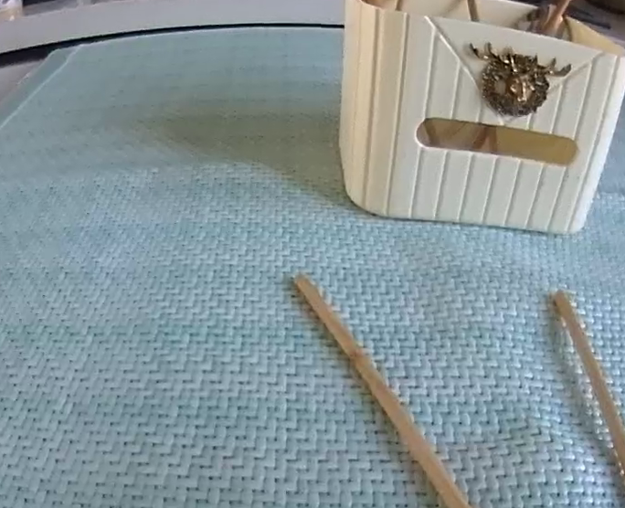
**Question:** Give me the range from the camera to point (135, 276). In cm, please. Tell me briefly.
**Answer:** Looks like 27.9 cm.

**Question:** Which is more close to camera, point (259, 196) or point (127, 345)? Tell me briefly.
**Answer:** Point (127, 345).

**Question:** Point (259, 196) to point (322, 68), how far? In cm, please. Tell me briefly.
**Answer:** approx 28.0 cm

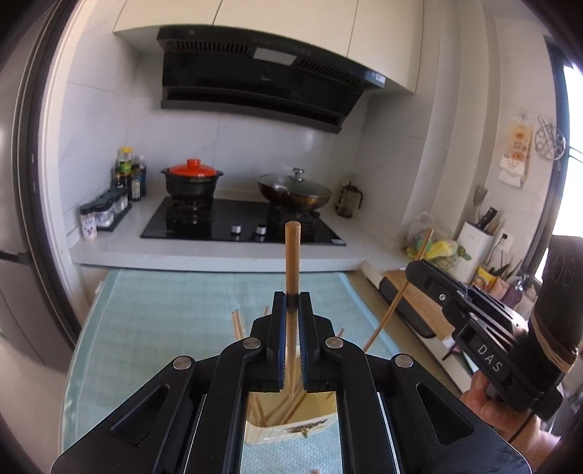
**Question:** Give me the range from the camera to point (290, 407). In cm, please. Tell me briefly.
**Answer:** Looks like 29.2 cm.

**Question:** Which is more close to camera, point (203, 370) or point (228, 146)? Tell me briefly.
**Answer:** Point (203, 370).

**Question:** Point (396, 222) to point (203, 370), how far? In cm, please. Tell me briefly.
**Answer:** approx 99.3 cm

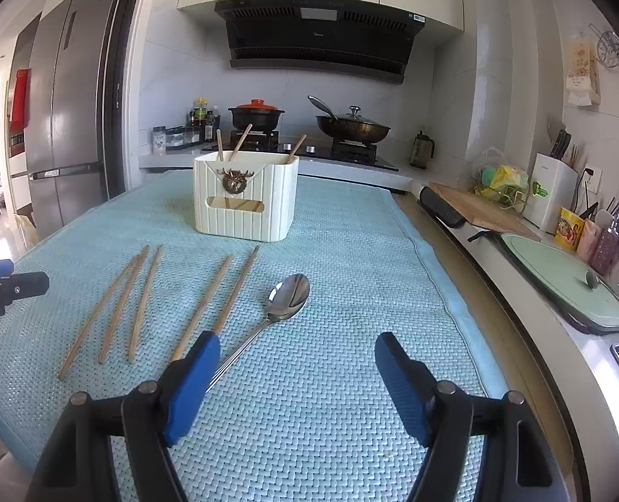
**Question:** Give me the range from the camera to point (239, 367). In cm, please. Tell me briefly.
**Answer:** Looks like 20.0 cm.

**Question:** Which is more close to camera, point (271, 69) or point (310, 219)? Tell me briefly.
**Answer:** Point (310, 219).

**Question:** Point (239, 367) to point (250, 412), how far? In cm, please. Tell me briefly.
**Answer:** approx 4.6 cm

